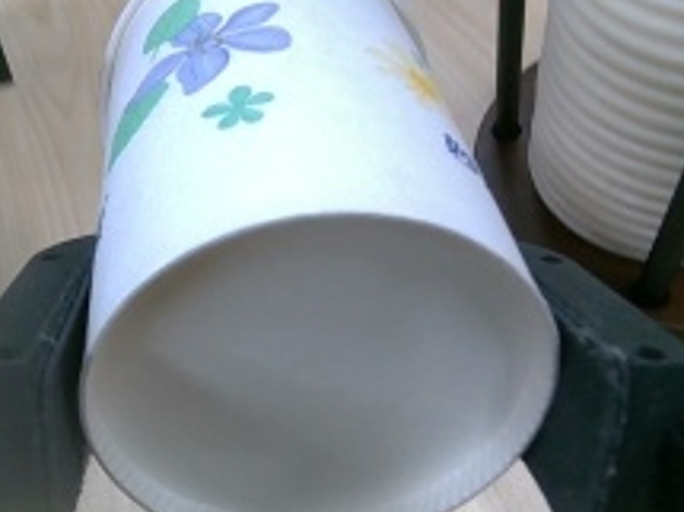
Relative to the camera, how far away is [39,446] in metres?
0.06

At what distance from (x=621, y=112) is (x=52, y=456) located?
0.14 meters

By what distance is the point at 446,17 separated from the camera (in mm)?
266

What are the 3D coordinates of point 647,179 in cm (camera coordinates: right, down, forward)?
(6.6, -1.7, 16.5)

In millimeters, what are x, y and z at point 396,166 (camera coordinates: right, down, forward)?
(5, -8, 63)

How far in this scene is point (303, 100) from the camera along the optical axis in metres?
0.07

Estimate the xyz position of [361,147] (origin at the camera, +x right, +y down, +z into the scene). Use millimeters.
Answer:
(1, -10, 63)

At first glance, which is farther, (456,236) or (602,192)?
(602,192)

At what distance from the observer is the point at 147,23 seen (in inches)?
3.70

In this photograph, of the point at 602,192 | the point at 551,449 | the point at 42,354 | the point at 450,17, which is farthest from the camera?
the point at 450,17

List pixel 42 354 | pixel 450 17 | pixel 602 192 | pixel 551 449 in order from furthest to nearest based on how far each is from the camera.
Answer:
1. pixel 450 17
2. pixel 602 192
3. pixel 551 449
4. pixel 42 354

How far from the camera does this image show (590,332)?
0.07 m

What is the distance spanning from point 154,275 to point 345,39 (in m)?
0.04

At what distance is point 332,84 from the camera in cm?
7.1

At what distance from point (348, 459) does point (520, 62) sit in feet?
0.49

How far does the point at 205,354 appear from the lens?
0.203 ft

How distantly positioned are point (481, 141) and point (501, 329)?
6.35 inches

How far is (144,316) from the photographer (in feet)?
0.19

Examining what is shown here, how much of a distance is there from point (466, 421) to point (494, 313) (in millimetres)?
14

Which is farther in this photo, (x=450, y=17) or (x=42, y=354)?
(x=450, y=17)

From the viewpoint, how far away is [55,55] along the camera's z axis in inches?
11.68
